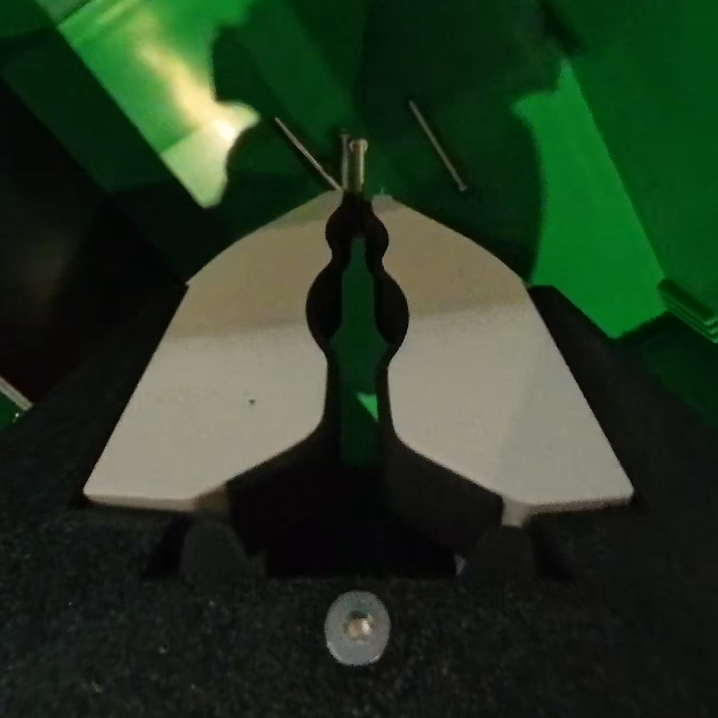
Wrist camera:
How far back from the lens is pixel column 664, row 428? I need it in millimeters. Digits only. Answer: 74
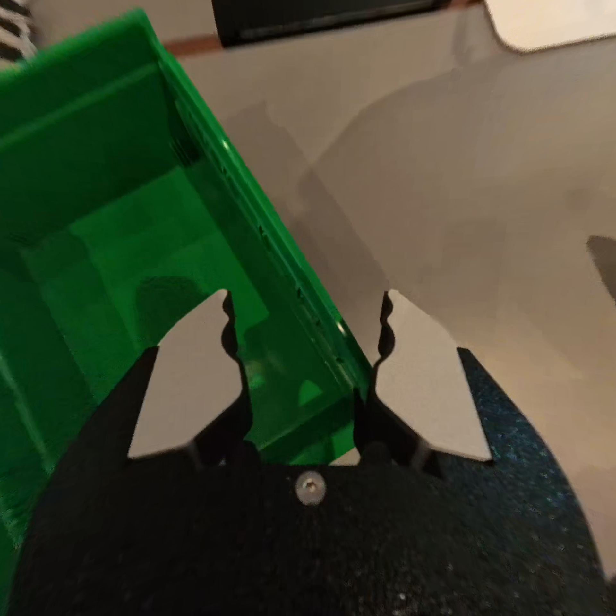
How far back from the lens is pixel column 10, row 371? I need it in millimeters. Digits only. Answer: 178
